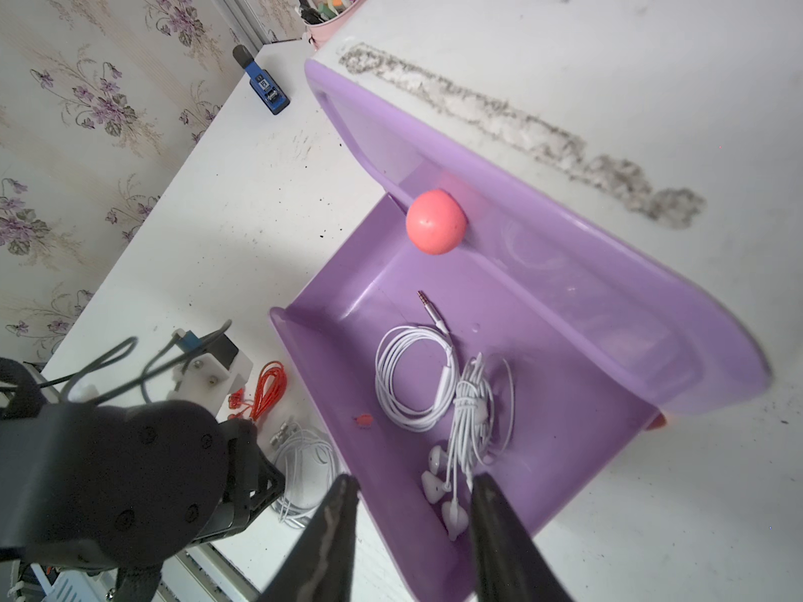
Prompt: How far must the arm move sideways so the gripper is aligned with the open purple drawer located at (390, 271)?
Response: 0.014m to the left

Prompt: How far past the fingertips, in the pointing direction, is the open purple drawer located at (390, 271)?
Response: 0.186m

